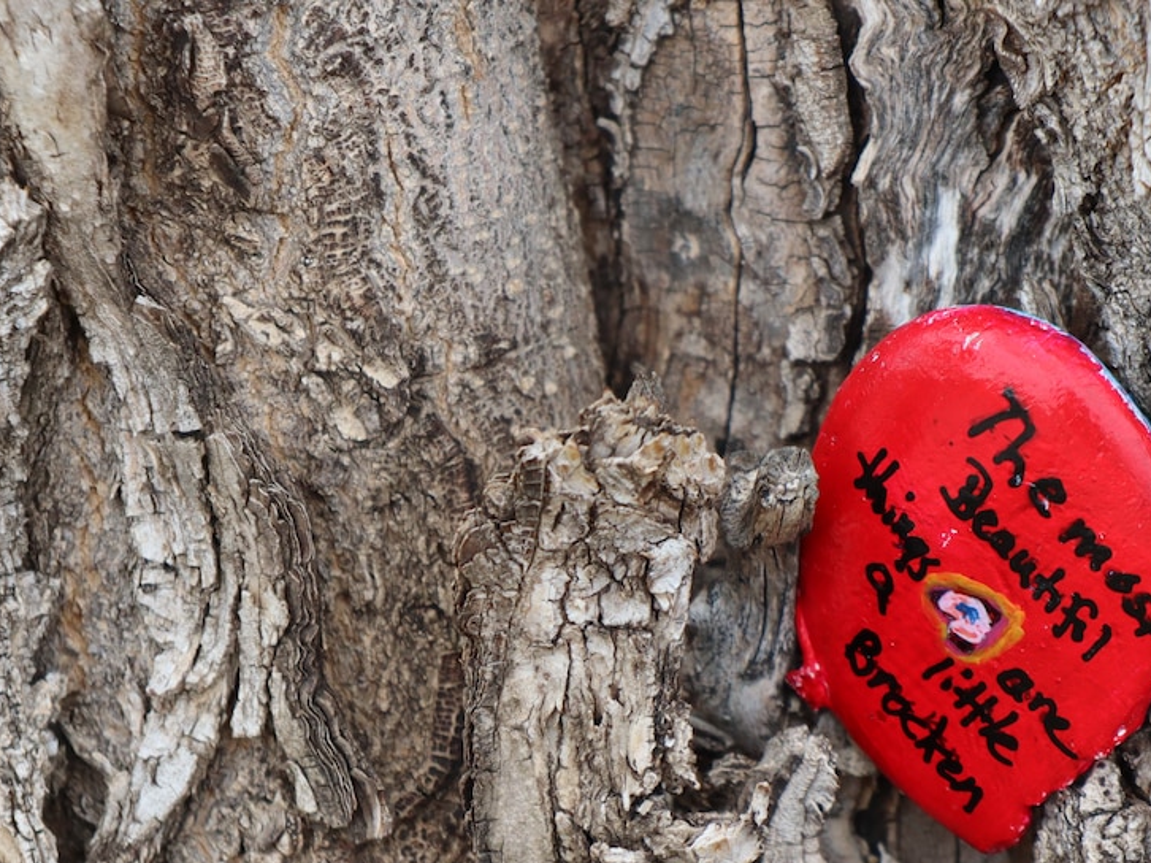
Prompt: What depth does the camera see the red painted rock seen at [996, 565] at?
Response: 21.5cm

